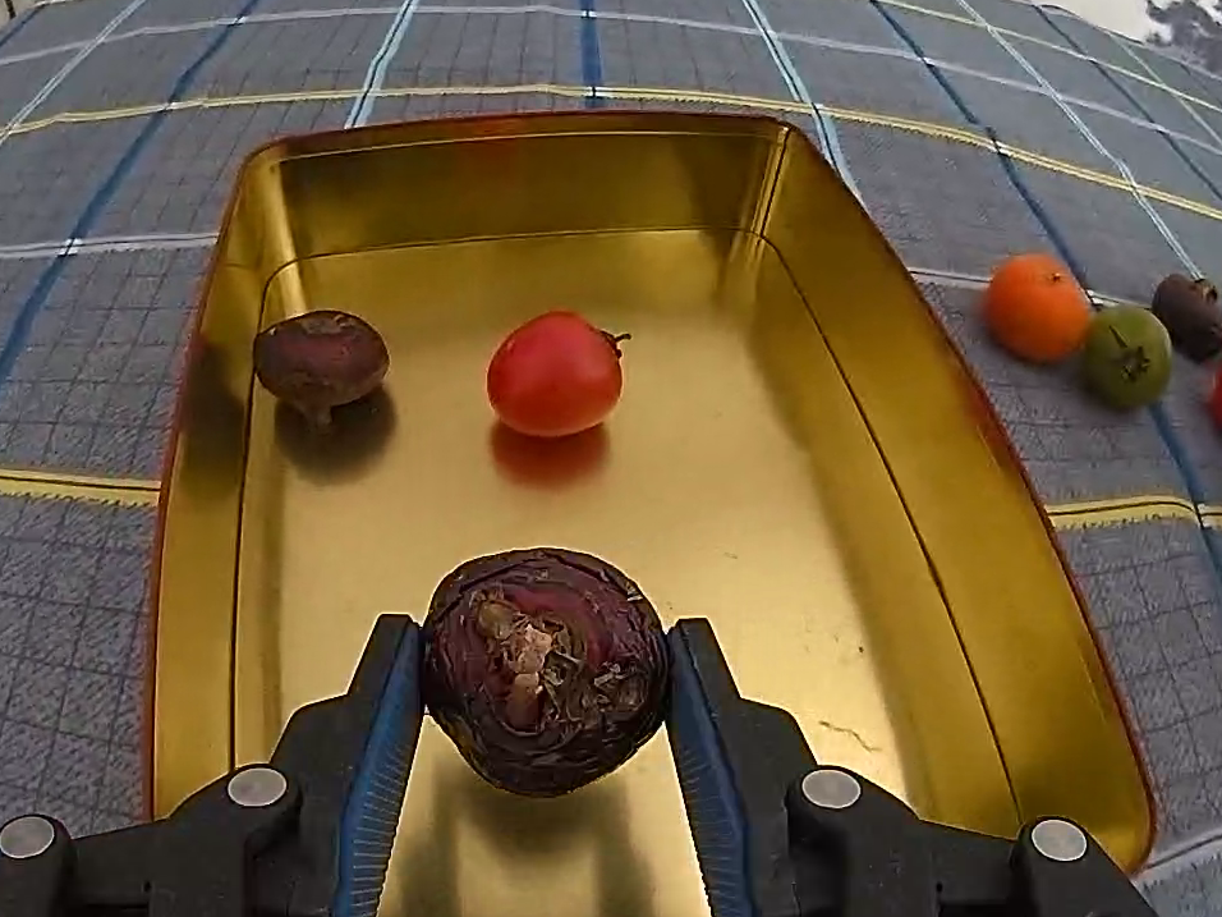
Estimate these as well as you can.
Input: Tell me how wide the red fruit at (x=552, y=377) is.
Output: approximately 3.3 cm
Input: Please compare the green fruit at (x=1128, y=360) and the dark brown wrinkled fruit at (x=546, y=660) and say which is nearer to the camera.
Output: the dark brown wrinkled fruit
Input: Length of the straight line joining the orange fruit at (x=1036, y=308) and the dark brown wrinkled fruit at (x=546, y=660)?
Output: approximately 21.4 cm
